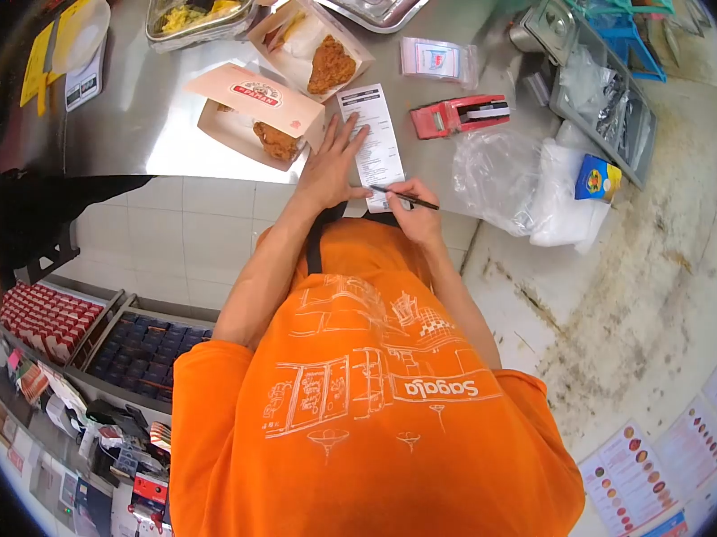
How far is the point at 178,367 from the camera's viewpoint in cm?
26.6

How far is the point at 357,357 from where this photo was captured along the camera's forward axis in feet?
0.770

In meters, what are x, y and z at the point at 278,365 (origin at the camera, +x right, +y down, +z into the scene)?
(-0.075, 0.090, 0.237)

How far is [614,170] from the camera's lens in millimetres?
424

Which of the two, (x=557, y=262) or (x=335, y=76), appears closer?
(x=335, y=76)

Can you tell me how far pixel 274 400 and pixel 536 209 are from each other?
0.613 m

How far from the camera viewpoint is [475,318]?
393 millimetres

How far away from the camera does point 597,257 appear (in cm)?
66.4

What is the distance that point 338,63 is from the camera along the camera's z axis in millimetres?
320

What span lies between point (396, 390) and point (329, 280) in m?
0.167

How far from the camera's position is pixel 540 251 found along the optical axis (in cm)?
95.9

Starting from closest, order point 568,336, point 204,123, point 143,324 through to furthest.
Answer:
point 204,123 < point 568,336 < point 143,324

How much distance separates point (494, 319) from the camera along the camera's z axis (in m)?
1.238

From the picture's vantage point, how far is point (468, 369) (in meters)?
0.244

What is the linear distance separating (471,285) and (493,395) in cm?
132.7

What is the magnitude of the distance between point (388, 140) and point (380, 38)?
0.292m

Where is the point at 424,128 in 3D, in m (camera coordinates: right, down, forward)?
(0.109, -0.237, 0.411)

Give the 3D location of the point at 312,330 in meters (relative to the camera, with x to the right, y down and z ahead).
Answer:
(-0.047, 0.063, 0.271)

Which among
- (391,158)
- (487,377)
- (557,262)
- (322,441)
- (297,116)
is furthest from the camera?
(557,262)

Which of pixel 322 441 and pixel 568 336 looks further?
pixel 568 336

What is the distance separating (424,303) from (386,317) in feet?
0.157

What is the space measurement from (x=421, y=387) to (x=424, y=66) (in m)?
0.462

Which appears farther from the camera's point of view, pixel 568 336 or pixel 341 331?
pixel 568 336
